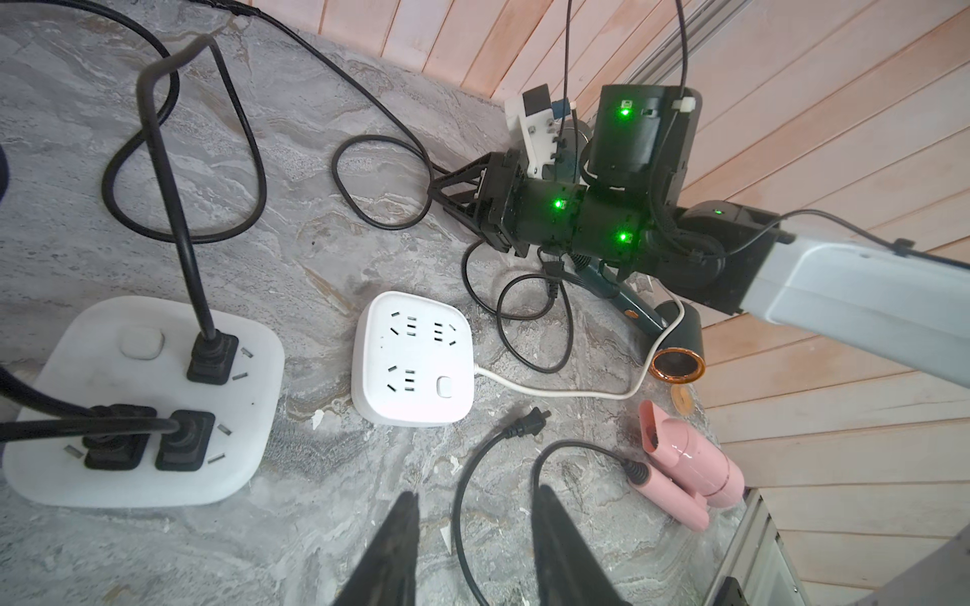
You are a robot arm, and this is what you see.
Would the pink folding blow dryer at (687, 475) have to shift right in the image to move horizontally toward the loose black two-pin plug at (527, 422)?
No.
Which way should a wrist camera swing, left or right, to re-center its view from the loose black two-pin plug at (527, 422) to the pink folding blow dryer at (687, 475)?
Right.
